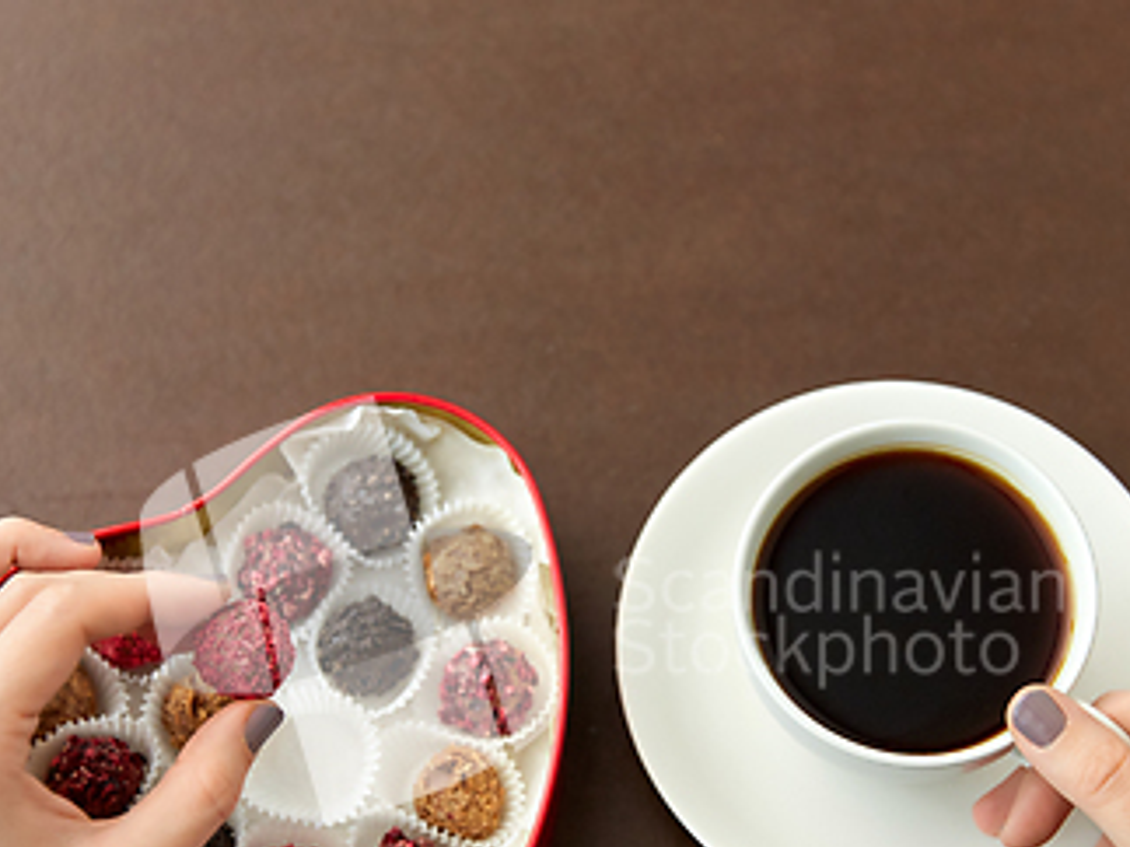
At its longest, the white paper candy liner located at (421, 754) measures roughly 4.3 centimetres.
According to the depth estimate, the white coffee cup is 36.6 centimetres from the camera.
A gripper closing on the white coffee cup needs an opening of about 8.8 centimetres.
